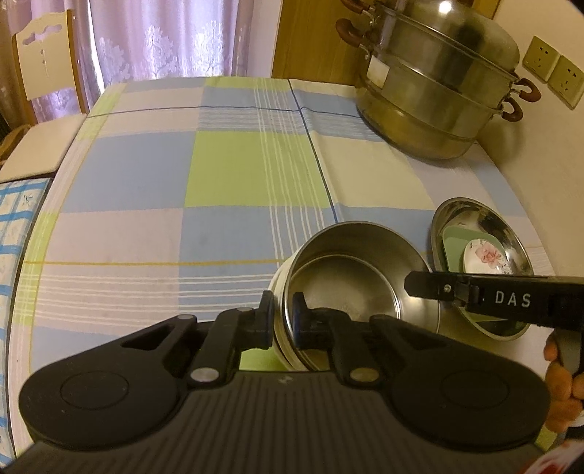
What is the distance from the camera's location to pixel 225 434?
41mm

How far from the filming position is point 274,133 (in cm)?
40.2

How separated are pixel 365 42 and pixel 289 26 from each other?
16.7 cm

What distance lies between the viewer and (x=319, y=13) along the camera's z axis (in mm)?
397

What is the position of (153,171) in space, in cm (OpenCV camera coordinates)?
(-17.2, -8.0, 32.3)

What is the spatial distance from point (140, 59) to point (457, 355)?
62.14 inches

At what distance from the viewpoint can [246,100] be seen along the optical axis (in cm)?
44.8

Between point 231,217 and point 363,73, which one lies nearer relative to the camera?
point 231,217

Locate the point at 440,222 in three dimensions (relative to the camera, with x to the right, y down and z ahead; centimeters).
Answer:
(19.9, -1.2, 31.1)

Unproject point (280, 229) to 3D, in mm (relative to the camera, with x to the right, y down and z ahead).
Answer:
(-5, -3, 306)

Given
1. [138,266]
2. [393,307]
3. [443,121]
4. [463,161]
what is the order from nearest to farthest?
[393,307] → [138,266] → [443,121] → [463,161]

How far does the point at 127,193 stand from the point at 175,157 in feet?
0.278

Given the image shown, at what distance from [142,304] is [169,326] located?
0.176 metres

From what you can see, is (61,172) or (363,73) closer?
(61,172)

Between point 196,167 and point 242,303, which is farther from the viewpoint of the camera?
point 196,167

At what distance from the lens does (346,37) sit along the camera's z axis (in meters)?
0.355

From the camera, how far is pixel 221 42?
1092 mm

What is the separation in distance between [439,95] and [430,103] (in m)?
0.021

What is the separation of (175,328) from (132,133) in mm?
387

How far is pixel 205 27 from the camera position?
1012mm

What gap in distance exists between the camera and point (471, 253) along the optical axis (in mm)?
310

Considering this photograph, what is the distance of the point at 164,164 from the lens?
0.331 m

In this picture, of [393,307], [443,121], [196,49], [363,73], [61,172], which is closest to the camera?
[393,307]
